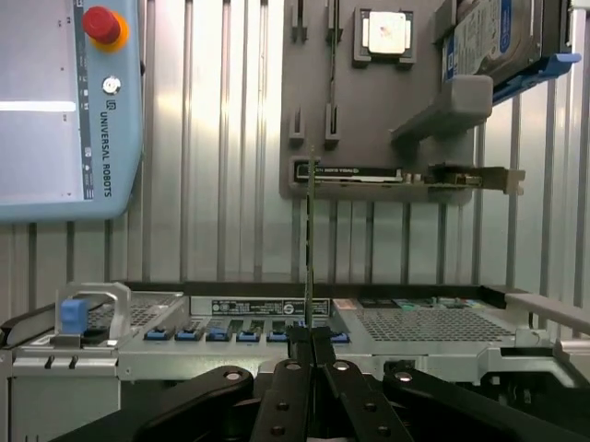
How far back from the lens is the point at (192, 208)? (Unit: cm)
38.4 centimeters
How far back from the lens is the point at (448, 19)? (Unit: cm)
35.2 centimeters
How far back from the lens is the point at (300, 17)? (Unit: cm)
36.8 centimeters
